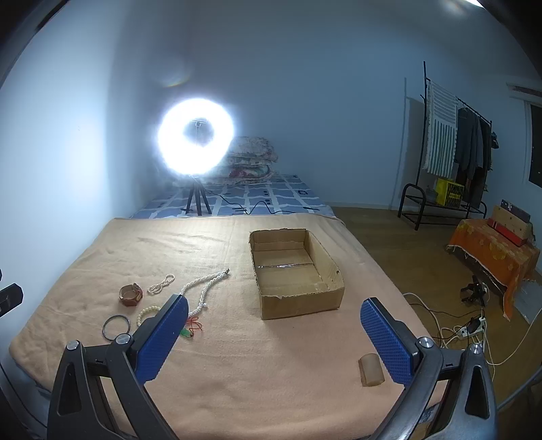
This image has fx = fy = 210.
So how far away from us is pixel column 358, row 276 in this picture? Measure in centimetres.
About 47.8 centimetres.
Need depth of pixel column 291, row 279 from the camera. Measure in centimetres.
Roughly 45.6 centimetres.
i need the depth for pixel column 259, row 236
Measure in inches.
Looks like 21.5 inches.
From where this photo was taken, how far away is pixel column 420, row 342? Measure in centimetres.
It's about 6.0 centimetres away.
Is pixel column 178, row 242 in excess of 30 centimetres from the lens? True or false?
True
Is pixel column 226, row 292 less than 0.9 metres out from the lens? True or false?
True
